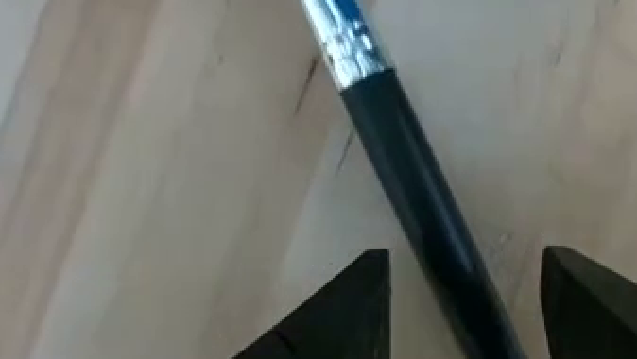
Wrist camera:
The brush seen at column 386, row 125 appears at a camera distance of 0.114 meters.
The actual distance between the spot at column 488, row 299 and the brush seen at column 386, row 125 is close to 0.037 meters.
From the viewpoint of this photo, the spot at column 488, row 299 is 0.110 meters away.
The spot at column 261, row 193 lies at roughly 0.126 meters from the camera.
